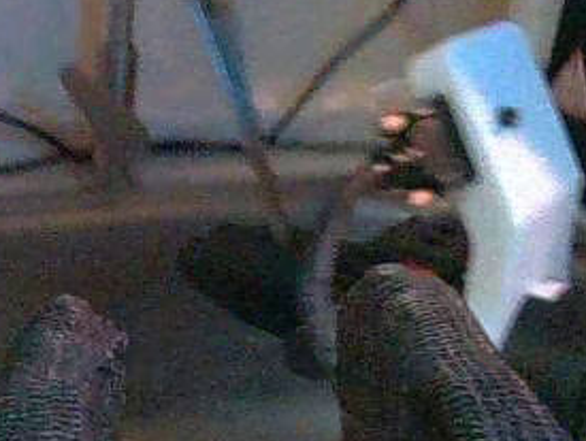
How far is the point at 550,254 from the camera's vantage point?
24.3 centimetres

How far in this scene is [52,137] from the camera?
1.787 feet

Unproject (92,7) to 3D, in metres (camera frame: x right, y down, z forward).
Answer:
(-0.132, -0.139, 0.560)

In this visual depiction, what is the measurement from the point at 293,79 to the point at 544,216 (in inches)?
17.46

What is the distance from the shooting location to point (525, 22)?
63.5 cm

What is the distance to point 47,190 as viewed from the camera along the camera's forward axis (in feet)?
1.726

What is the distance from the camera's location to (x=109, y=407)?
0.264ft

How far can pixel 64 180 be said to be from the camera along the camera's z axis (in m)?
0.543

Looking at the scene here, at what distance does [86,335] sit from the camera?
87 mm

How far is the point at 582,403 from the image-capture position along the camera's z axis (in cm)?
23.9

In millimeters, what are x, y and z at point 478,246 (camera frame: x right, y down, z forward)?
(48, 7, 236)

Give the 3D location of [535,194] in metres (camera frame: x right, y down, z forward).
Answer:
(0.062, -0.006, 0.235)

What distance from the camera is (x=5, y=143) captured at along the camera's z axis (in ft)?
1.763
